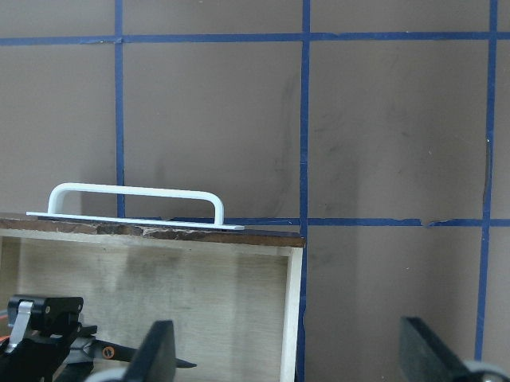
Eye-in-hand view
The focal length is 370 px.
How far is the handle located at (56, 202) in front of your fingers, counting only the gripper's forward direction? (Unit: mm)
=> 212 mm
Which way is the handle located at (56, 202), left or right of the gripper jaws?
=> left
